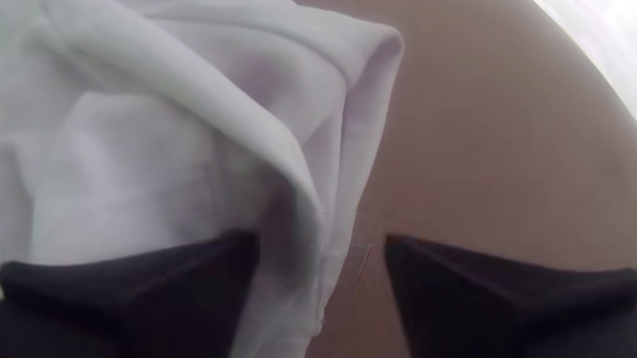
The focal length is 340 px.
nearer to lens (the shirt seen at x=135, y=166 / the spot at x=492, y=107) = shirt seen at x=135, y=166
